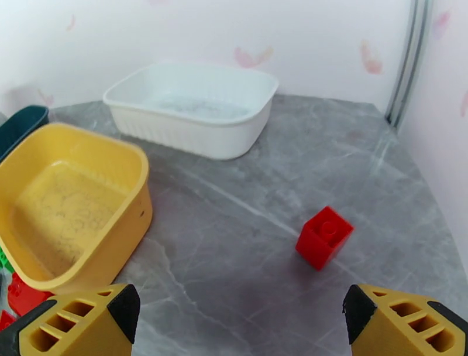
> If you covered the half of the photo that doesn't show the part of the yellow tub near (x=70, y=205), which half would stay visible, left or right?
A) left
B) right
A
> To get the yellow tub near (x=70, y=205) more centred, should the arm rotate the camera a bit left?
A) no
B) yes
B
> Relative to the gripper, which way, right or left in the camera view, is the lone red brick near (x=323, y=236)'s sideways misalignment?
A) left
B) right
B
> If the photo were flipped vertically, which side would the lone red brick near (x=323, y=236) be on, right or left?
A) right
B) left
A
